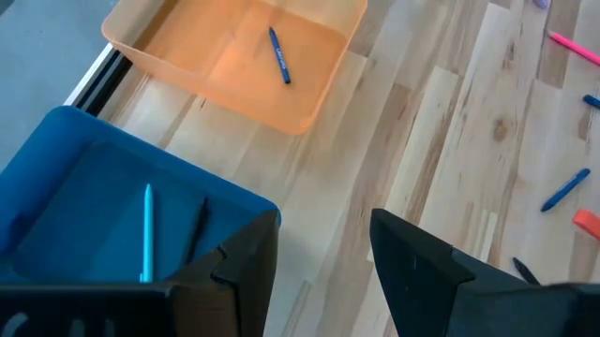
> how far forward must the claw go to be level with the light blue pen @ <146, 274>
Around 16.3cm to go.
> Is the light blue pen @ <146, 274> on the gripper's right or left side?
left
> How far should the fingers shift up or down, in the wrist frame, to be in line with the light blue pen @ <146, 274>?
Move 15.4cm down.
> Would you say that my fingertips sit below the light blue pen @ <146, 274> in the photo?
No.
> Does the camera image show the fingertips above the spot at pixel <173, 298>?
Yes.
